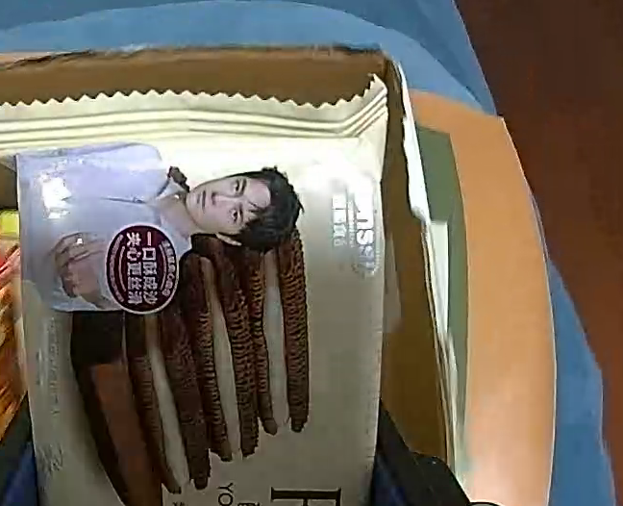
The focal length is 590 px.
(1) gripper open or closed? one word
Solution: Open
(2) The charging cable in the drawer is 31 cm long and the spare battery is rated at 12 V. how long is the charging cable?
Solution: The charging cable is 31 cm long.
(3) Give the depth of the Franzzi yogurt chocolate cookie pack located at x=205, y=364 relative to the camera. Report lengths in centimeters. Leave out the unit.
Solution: 9.2
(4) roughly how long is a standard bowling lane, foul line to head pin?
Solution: About 60 feet (18.3 m)
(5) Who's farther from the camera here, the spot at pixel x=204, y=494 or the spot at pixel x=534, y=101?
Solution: spot at pixel x=534, y=101
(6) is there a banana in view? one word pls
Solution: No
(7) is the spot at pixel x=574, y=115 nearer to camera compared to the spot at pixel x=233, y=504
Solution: no
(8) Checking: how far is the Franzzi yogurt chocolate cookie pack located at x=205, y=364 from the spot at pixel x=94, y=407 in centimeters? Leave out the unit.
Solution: 2.0
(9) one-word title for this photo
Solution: Snack
